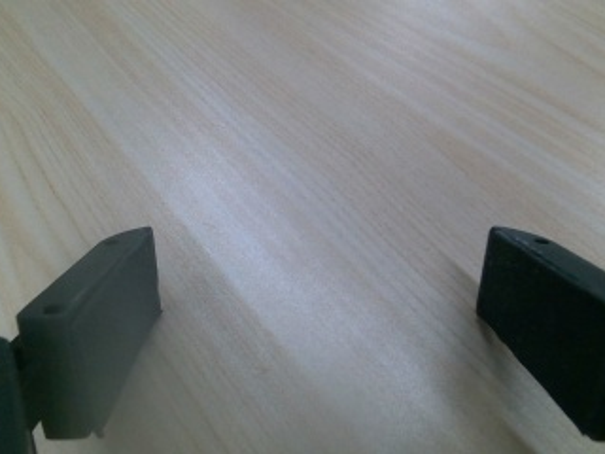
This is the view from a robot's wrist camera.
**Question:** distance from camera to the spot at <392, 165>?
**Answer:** approx. 4.9 in

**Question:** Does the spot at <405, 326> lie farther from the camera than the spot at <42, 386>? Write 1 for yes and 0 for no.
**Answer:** 1

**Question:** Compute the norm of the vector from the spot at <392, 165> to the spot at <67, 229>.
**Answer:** approx. 3.8 in

